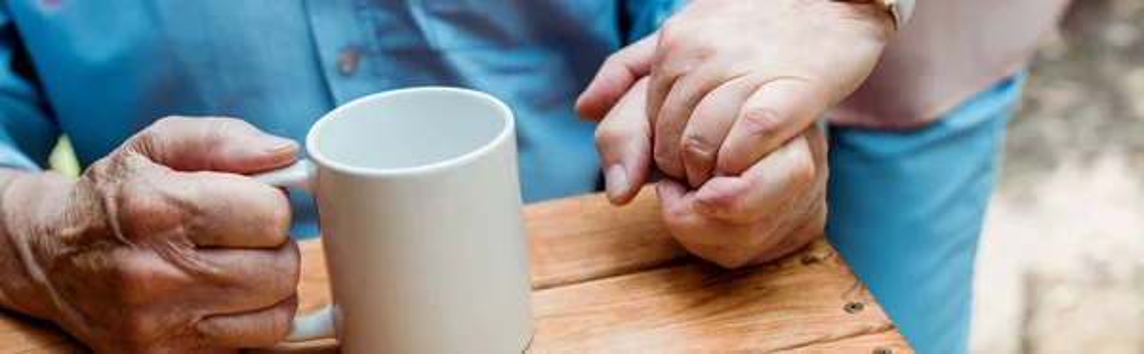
Next: overall length of the mug rim.
=> Approx. 8.1 cm.
Would you mind estimating how wide the mug handle at x=326, y=313 is?
=> Approx. 2.6 cm.
What is the longest dimension of the mug handle at x=326, y=313?
=> Approx. 7.3 cm.
Any idea how far the mug handle at x=326, y=313 is from the mug rim at x=412, y=168?
=> Approx. 10.1 cm.
